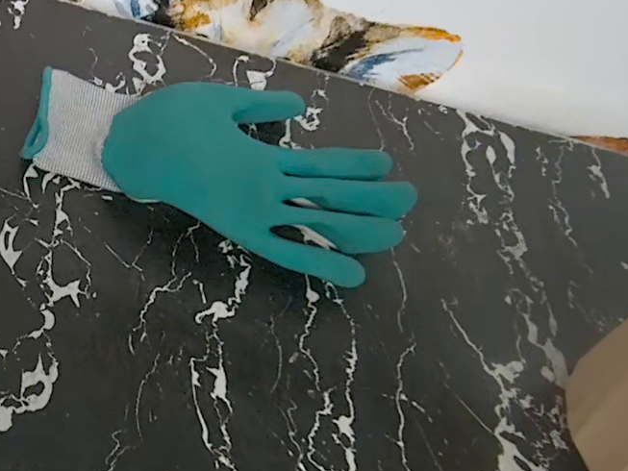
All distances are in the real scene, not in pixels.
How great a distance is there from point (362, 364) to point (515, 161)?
0.213 metres

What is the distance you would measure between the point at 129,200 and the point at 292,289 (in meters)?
0.102

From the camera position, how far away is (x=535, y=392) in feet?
1.350

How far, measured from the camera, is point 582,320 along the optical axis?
459 millimetres

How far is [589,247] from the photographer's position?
1.643 feet

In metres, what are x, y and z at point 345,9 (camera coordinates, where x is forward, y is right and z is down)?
(0.503, 0.015, -0.148)

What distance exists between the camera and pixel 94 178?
355mm

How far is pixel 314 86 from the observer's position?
19.03 inches

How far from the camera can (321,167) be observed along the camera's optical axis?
16.30 inches

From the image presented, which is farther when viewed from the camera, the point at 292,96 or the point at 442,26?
the point at 442,26

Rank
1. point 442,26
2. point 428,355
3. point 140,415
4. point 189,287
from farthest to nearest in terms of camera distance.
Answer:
point 442,26
point 428,355
point 189,287
point 140,415

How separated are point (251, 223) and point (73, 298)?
0.108 metres

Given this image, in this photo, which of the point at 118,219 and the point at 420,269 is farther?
the point at 420,269

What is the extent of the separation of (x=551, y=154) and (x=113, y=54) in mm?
312

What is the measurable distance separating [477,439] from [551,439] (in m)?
0.043

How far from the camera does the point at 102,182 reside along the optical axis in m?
0.356

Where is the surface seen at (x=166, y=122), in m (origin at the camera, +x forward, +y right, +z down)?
(0.369, -0.082, -0.061)

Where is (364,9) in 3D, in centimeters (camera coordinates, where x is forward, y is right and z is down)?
(50.6, 2.8, -14.7)

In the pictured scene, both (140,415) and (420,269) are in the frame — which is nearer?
(140,415)

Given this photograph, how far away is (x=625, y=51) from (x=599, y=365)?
24.6 cm

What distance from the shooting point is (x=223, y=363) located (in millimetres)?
332

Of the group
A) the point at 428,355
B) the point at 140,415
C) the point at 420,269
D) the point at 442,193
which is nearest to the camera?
the point at 140,415

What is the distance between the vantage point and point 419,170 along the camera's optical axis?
1.567 ft
